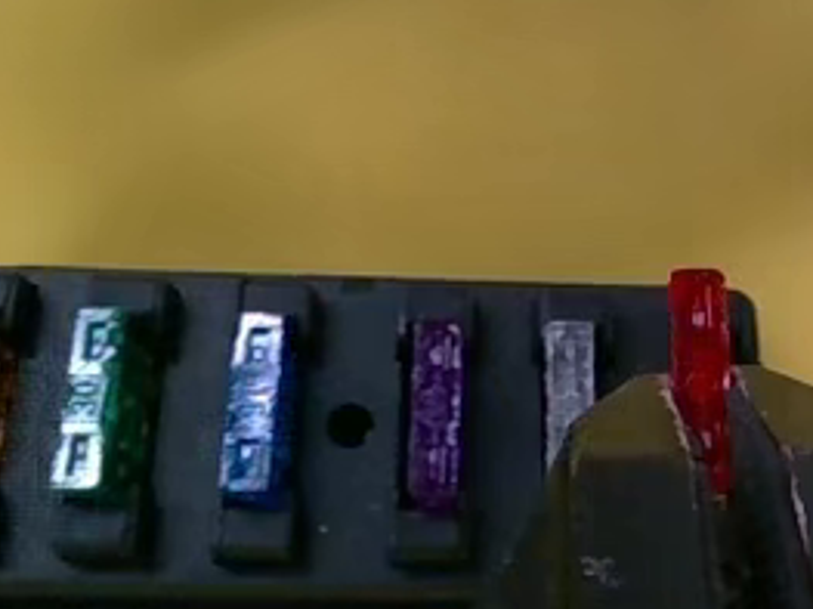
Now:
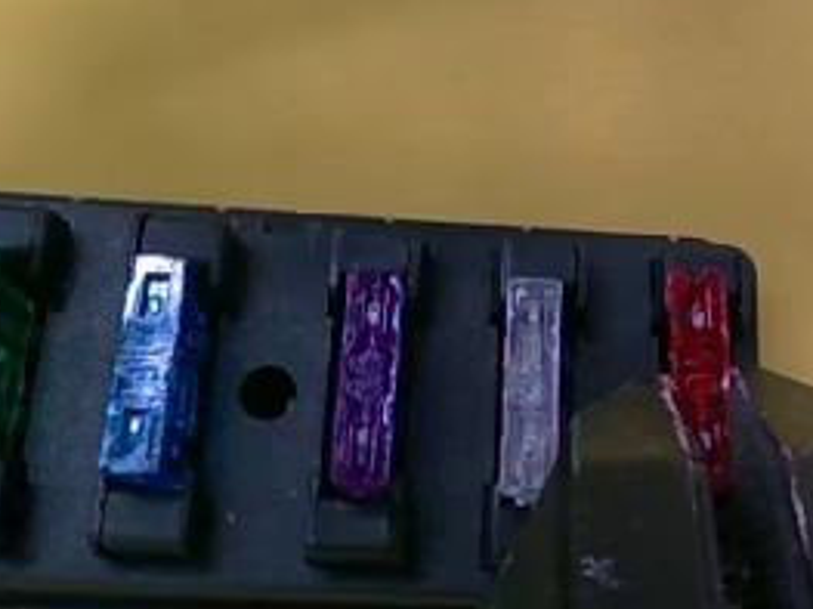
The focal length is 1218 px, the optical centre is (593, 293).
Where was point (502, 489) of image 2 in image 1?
hidden
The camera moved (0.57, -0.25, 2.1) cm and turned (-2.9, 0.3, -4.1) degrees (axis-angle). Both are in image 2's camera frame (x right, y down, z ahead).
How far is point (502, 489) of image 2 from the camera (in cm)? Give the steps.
In image 1: hidden, so can't triangulate
Depth ≈ 10.8 cm
